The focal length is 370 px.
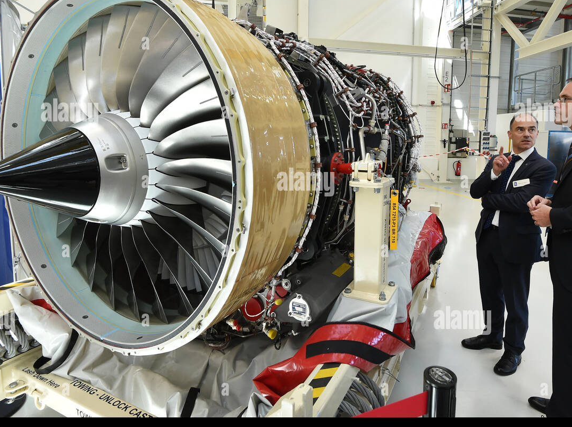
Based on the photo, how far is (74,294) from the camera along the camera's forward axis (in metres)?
1.54

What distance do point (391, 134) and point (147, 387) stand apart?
2.21m

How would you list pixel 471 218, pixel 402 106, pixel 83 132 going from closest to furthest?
pixel 83 132
pixel 402 106
pixel 471 218

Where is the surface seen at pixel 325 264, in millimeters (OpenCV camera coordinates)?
(210, 268, 1951)

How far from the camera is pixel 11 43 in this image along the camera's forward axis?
253cm

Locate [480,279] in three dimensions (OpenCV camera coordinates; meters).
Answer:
(1.39, 0.47, 2.60)

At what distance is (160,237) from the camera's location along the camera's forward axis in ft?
5.33

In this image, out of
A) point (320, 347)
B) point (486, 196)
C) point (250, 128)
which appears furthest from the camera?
point (486, 196)

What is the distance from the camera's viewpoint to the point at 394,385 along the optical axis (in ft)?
7.03

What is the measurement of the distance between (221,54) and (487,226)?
2.14 metres

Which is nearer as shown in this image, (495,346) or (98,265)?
(98,265)

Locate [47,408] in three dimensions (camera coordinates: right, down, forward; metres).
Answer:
(-1.28, 1.05, 2.11)

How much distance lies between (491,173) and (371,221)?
1.33m

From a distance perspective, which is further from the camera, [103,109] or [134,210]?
[103,109]

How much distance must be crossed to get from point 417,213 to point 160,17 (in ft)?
8.76

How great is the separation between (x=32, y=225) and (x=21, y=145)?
1.07 feet

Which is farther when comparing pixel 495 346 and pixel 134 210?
pixel 495 346

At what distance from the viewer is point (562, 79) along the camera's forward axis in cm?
1059

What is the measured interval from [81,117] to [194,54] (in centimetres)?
61

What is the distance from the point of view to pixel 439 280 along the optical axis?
12.3ft

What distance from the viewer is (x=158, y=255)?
1698 millimetres

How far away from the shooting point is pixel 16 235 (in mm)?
1523
